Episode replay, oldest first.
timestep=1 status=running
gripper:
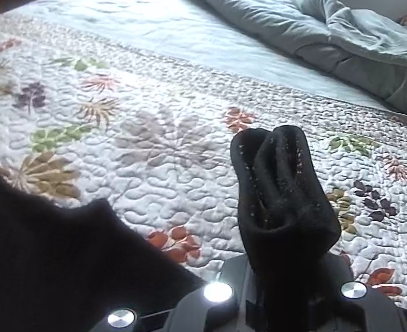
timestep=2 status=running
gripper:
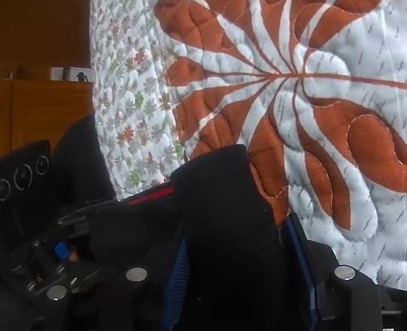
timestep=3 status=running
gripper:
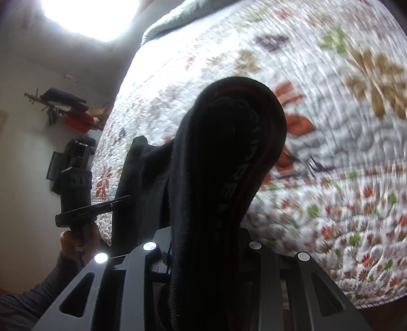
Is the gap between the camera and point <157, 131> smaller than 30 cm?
no

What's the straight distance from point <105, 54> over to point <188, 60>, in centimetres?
Taking depth into account, point <105, 54> and point <188, 60> are 224.9 cm apart.

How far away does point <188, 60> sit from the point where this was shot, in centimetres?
Point <188, 60> lies at roughly 43.6 cm from the camera.

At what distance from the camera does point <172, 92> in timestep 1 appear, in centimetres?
Measured from the camera, point <172, 92> in timestep 1 is 60.5 cm away.

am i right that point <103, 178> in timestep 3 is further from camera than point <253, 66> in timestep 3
yes

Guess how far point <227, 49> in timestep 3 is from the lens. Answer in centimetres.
The camera is separated from point <227, 49> in timestep 3 by 30.8 cm.

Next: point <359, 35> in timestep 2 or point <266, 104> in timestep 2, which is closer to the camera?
From the camera's viewpoint, the closer of point <359, 35> in timestep 2 and point <266, 104> in timestep 2 is point <359, 35> in timestep 2.

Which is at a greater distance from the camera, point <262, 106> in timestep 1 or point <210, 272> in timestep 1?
Of the pair point <262, 106> in timestep 1 and point <210, 272> in timestep 1, the one farther out is point <262, 106> in timestep 1.

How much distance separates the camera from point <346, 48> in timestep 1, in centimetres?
The z-distance from the camera to point <346, 48> in timestep 1 is 84.0 cm.

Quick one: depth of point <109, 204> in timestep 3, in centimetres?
The camera sees point <109, 204> in timestep 3 at a depth of 23.3 cm.

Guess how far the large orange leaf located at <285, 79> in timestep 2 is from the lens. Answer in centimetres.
Seen from the camera, the large orange leaf located at <285, 79> in timestep 2 lies at a depth of 11.4 cm.

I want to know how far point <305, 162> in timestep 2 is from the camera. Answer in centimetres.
The camera sees point <305, 162> in timestep 2 at a depth of 11.6 cm.

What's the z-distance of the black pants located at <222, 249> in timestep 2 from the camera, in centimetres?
The scene depth at the black pants located at <222, 249> in timestep 2 is 10.6 cm.

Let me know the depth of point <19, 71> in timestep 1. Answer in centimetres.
The depth of point <19, 71> in timestep 1 is 54.4 cm.

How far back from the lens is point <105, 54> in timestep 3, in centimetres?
The z-distance from the camera to point <105, 54> in timestep 3 is 166.4 cm.

